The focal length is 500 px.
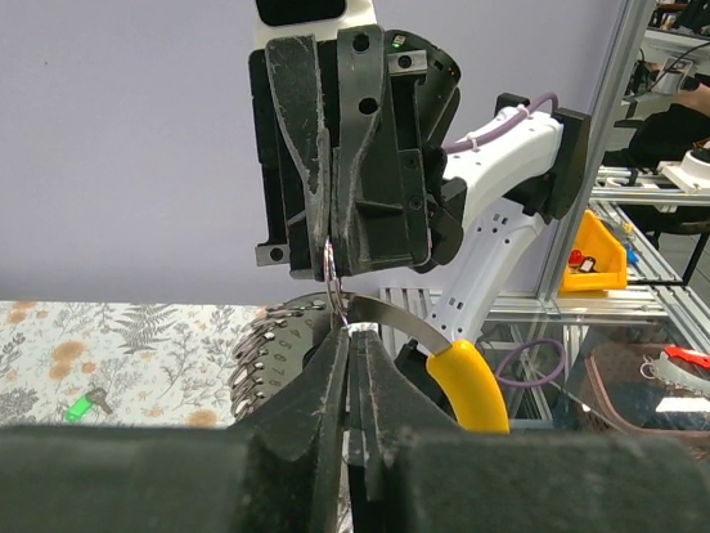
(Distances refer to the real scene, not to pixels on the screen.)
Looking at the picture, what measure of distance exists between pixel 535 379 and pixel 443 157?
523 millimetres

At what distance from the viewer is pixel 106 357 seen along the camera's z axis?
75.1 cm

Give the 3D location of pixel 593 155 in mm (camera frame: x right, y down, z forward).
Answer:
(358, -167, 747)

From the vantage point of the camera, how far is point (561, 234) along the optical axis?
827mm

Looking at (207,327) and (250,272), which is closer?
(207,327)

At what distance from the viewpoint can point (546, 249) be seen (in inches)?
33.56

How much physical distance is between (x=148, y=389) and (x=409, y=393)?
2.277 feet

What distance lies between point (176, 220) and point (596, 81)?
0.68 meters

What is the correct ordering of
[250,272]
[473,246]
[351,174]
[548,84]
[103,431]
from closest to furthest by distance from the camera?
[103,431], [351,174], [473,246], [548,84], [250,272]

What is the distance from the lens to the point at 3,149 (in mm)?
758

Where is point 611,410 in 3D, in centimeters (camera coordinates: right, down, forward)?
(36.3, 20.3, 69.5)

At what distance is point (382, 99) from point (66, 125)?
2.327ft

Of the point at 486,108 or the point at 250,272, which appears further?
the point at 250,272

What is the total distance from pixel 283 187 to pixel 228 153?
59.2cm

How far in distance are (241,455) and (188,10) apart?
0.74 m

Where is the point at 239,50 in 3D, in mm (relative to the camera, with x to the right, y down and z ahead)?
(-157, -293, 685)

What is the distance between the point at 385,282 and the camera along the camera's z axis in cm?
90.9

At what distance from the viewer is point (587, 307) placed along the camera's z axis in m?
0.88

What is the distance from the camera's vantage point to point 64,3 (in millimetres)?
651

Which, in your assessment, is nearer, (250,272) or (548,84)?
(548,84)

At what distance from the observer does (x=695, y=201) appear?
1.23 m

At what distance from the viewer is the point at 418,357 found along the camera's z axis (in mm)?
550

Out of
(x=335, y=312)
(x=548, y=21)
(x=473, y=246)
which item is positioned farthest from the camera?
(x=548, y=21)
